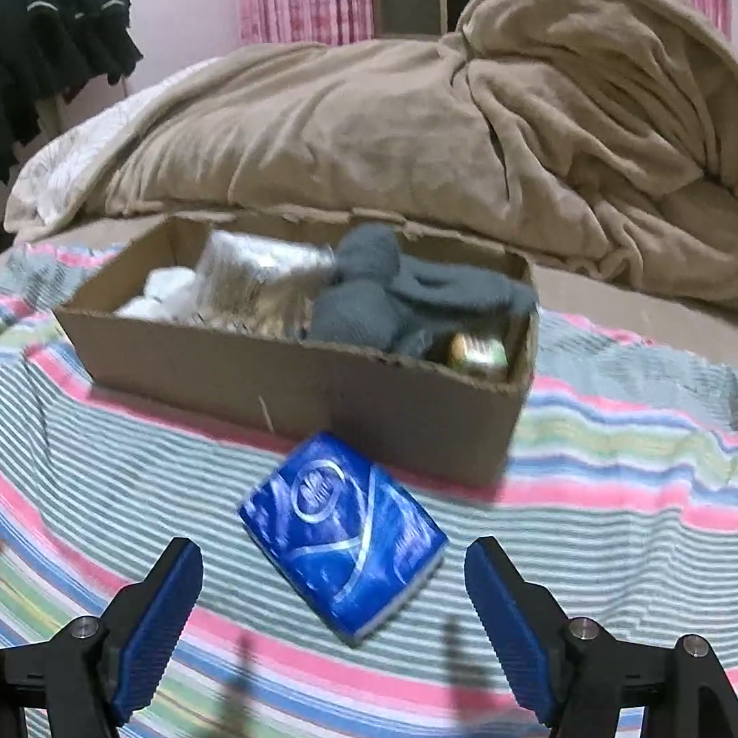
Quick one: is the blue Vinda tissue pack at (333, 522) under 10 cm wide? yes
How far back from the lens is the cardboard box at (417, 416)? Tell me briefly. 16.5 cm from the camera.
